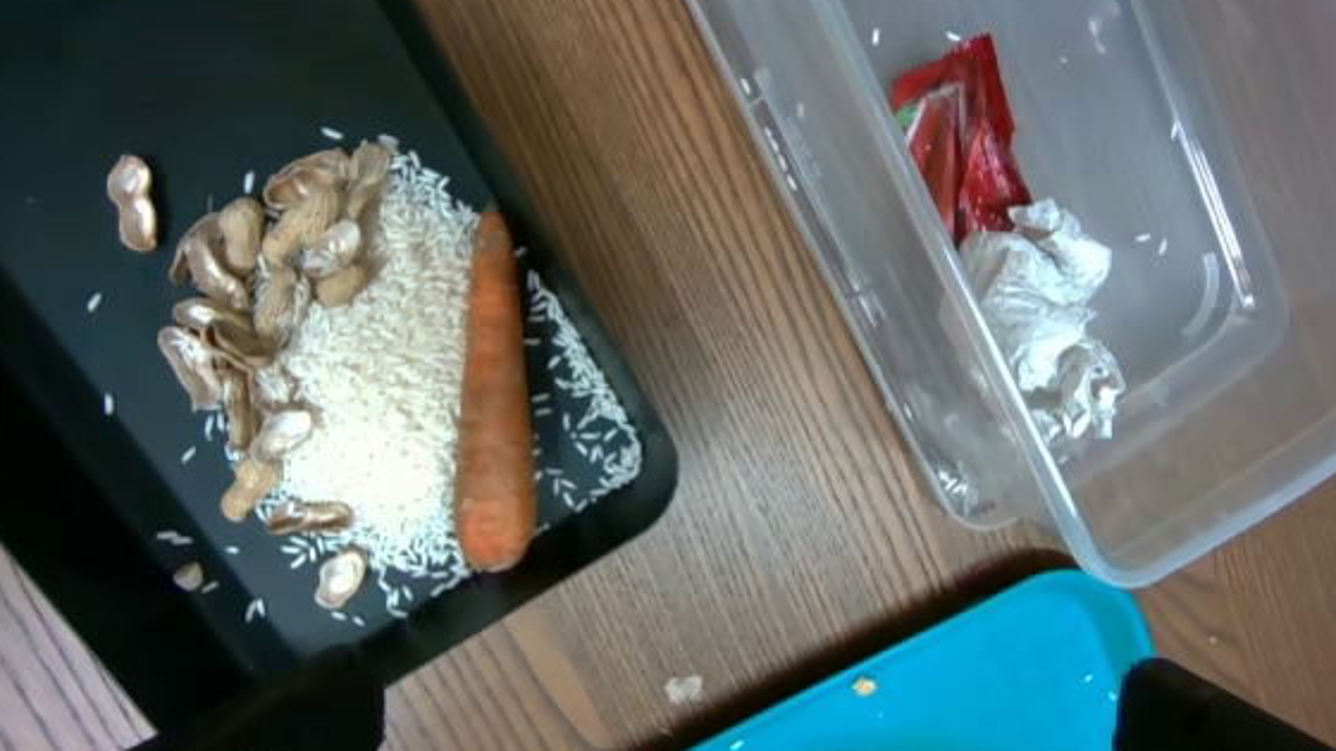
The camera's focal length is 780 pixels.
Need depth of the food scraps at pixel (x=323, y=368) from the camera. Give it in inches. About 11 inches.
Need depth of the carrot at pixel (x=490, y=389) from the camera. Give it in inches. About 11 inches.
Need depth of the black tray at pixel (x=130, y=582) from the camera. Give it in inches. About 10 inches.
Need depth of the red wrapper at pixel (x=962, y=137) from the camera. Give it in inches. About 11 inches.
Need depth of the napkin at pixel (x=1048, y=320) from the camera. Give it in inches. About 10 inches.
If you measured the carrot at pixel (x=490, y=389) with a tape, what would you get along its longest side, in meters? About 0.13 meters.
